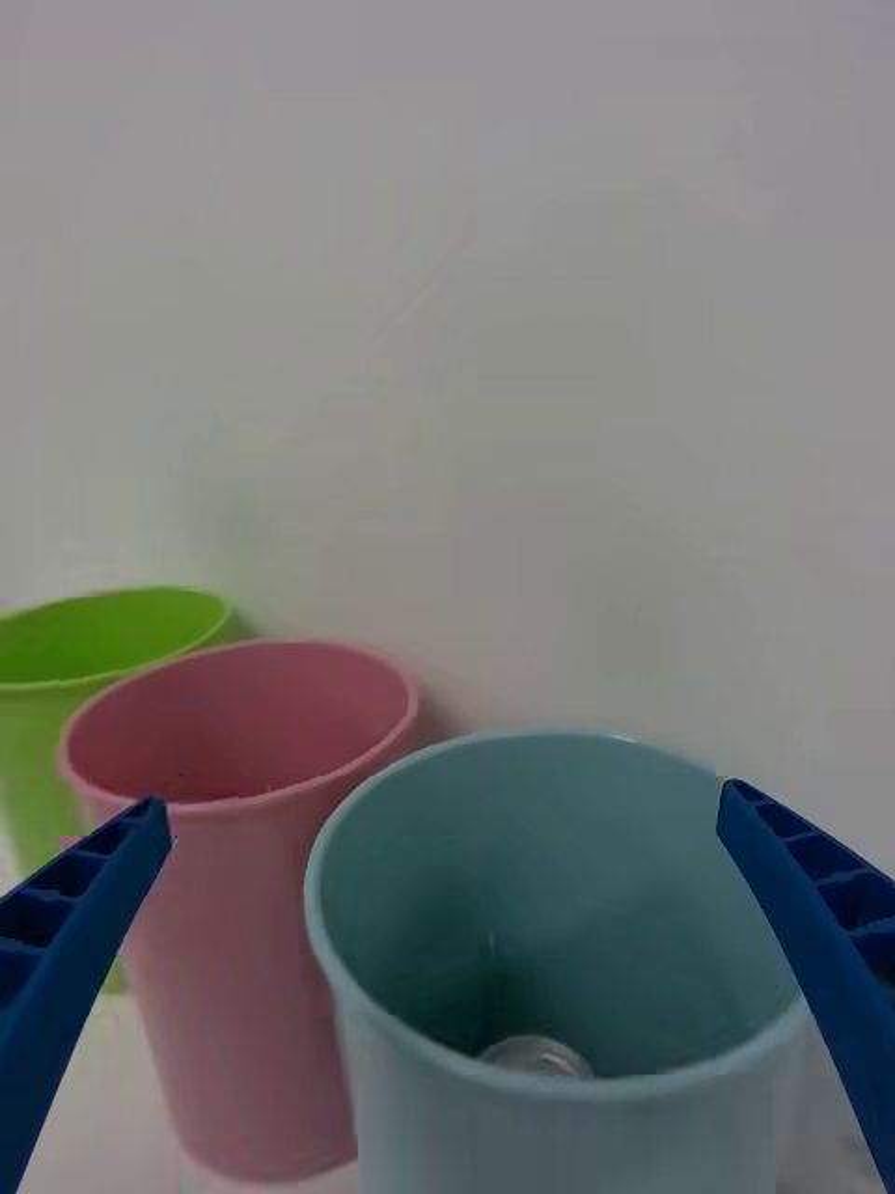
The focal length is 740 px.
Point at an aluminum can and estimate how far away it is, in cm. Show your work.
Location: (536, 1060)
Edges: (484, 1052), (582, 1058)
Size in pixels = √((582 - 484)² + (1058 - 1052)²) = 98 px
Real size ≈ 4.9 cm
Depth = focal length × real size / size in pixels = 740 × 4.9 / 98 = 37.0 cm
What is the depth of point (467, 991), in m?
0.351
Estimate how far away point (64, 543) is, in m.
0.684
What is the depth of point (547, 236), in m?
0.286
